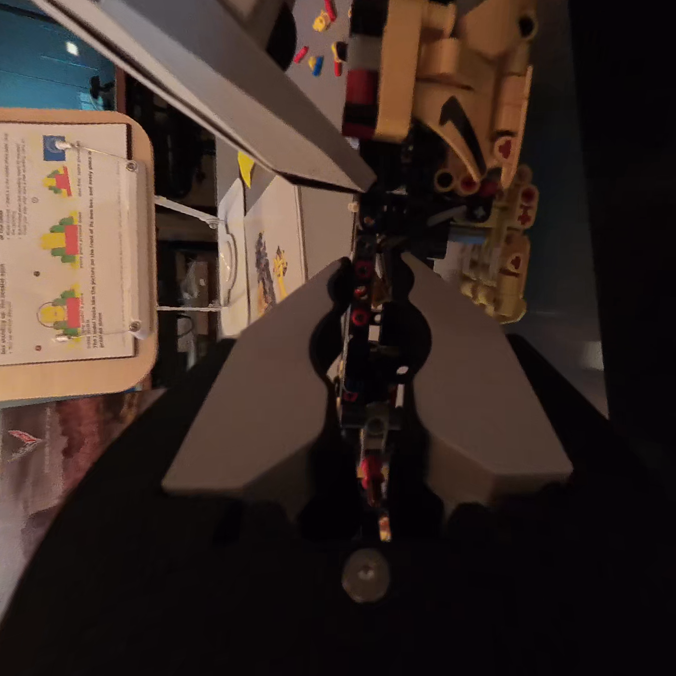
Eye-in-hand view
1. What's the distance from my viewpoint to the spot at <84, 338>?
approximately 50.7 cm
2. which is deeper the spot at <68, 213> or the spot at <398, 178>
the spot at <68, 213>
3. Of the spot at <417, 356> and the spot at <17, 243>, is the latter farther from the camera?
yes
